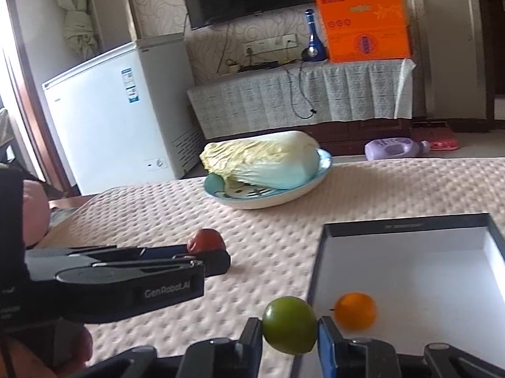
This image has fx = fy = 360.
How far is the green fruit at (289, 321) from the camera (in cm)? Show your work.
Physical size ≈ 2.3 cm
Opposite edges: (289, 296), (289, 354)
Size in the image = 354 - 296 = 58 px
Distance from the camera = focal length × physical size / size in the image = 360 × 2.3 / 58 = 14.3 cm
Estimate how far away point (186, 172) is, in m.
2.032
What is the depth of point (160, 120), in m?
1.769
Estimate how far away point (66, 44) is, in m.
1.936
